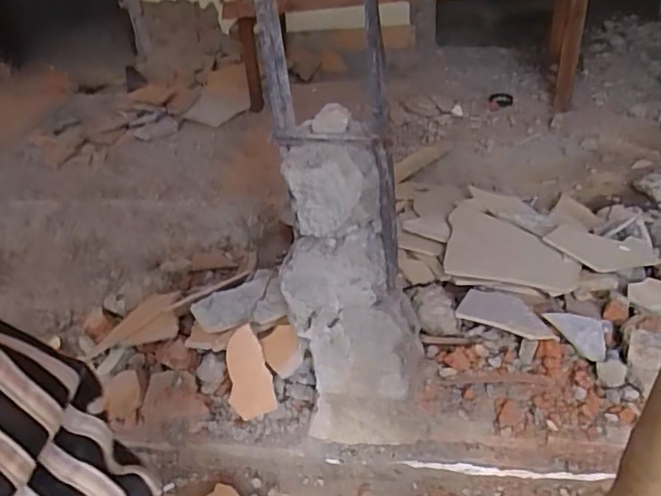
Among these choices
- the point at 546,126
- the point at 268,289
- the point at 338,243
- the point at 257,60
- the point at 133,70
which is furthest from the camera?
the point at 133,70

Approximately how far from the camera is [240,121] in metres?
1.937

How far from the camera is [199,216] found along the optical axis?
5.066ft

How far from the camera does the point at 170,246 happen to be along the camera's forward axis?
1.460 meters

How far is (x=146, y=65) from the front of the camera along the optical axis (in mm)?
2607

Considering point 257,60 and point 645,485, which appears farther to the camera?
point 257,60

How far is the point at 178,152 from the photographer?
6.044 ft

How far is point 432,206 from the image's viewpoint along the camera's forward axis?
122.7cm

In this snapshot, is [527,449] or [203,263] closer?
[527,449]

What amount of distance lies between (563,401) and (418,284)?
295 mm

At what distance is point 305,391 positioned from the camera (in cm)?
94.2

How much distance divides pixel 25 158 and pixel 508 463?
6.296 ft

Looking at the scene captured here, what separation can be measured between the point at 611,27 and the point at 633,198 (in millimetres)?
1335

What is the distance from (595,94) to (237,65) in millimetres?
1317

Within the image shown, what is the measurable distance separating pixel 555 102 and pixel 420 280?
1.179 metres

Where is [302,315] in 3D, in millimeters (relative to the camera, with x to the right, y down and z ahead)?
(-39, 93, 783)

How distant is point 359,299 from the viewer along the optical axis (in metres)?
0.746

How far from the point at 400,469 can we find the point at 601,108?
4.705 feet

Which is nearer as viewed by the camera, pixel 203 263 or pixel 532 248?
pixel 532 248

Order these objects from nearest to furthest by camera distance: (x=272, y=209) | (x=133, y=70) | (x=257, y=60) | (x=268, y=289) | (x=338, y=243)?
(x=338, y=243) < (x=268, y=289) < (x=272, y=209) < (x=257, y=60) < (x=133, y=70)

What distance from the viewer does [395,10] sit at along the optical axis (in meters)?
2.267

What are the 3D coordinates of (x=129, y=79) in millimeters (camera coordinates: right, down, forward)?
(-955, -800, 2699)

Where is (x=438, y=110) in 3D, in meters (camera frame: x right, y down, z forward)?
(0.350, -0.446, 1.846)
